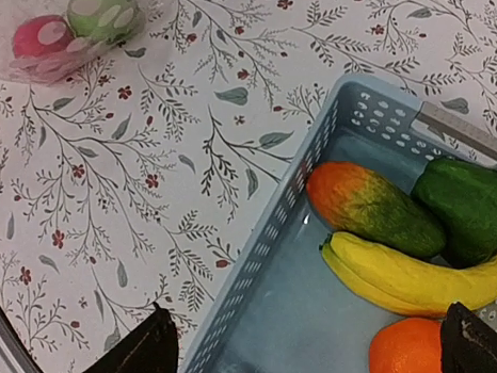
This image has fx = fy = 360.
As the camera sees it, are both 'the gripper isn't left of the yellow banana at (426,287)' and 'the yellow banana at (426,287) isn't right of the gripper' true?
no
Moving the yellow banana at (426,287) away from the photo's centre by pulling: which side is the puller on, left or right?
right
